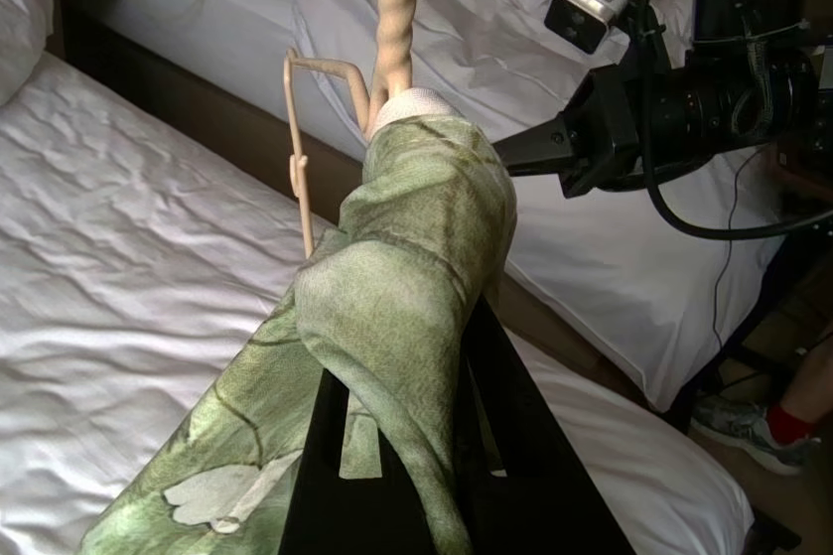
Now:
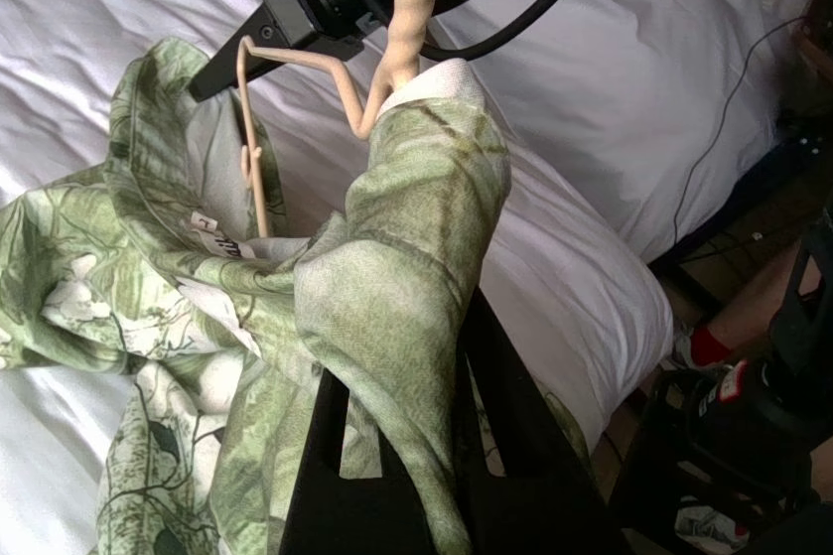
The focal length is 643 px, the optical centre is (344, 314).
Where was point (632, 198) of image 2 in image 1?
[666, 321]
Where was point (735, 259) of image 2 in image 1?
[786, 322]
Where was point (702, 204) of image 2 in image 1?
[737, 304]
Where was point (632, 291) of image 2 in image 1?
[700, 497]
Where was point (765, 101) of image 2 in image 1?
[765, 202]
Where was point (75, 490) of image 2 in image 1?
out of view
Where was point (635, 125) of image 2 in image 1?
[648, 257]
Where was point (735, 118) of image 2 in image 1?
[741, 226]
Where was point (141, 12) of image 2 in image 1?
[199, 386]
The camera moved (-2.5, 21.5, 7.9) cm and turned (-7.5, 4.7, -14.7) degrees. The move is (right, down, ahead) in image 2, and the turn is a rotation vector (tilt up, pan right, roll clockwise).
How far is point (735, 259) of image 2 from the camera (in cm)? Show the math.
Same point in image 1: (786, 322)
Lens distortion: too large to triangulate
Depth by eye: about 160.6 cm
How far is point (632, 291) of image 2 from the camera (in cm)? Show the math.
Same point in image 1: (700, 497)
Lens distortion: small
Without the rotation = (700, 497) rotated by (7.5, -4.7, 14.7) degrees = (581, 476)
Parallax in y = 476 - 291 = 185 px
Pixels from centre = 476 - 314 = 162 px
Depth = (focal length * move down - pixels from centre * move ahead) / parallax = (643 * 21.5 - 162 * 7.9) / 185 = (13824.5 - 1279.8) / 185 = 12544.7 / 185 = 67.8 cm
